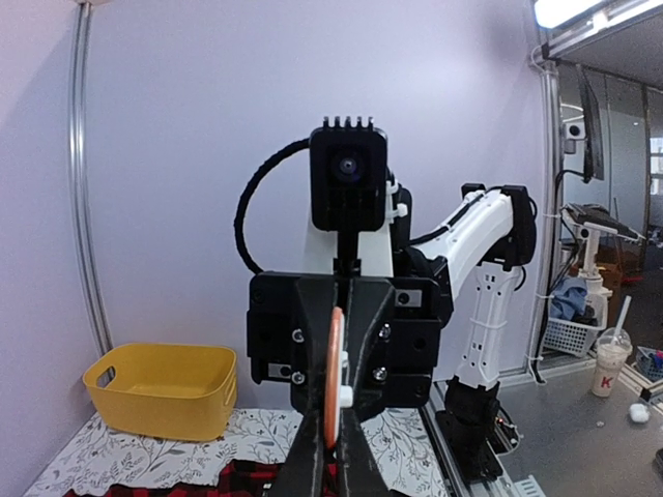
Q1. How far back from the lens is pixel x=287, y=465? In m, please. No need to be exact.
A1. Approximately 0.06 meters

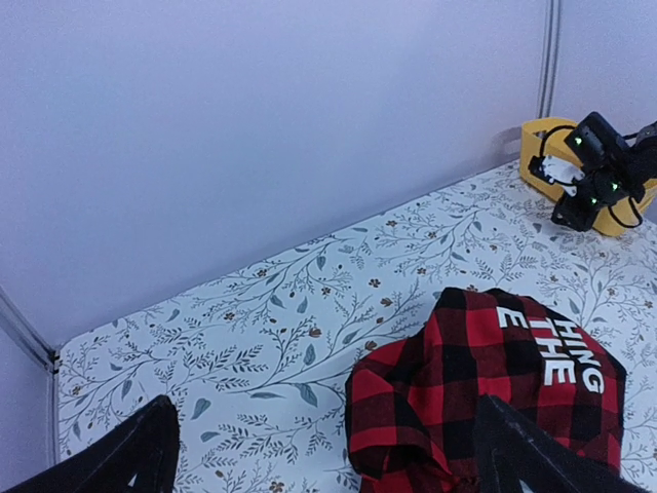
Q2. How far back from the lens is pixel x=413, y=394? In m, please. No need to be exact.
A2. Approximately 0.30 meters

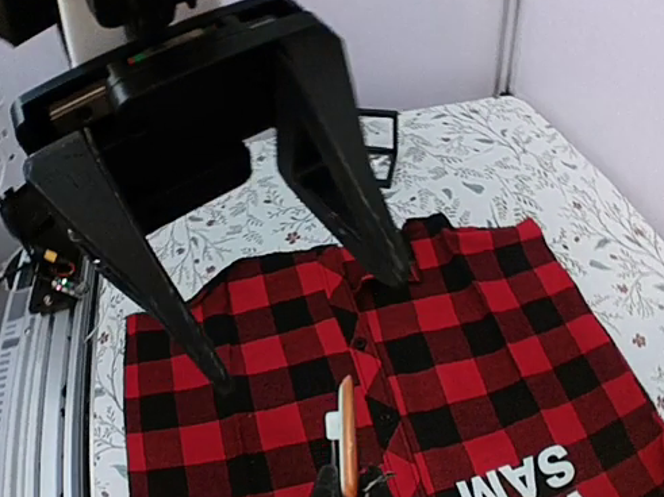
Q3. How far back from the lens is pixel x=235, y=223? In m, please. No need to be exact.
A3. Approximately 0.58 meters

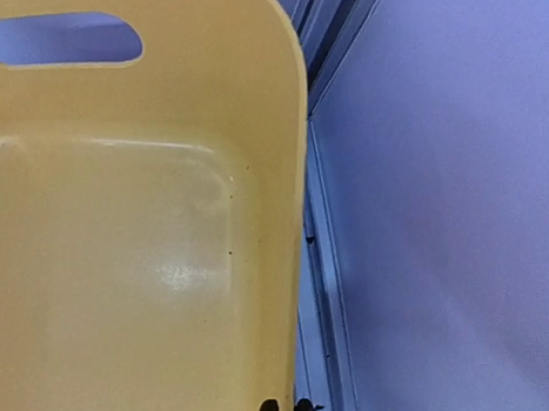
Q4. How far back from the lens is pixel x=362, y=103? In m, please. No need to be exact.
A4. Approximately 0.23 meters

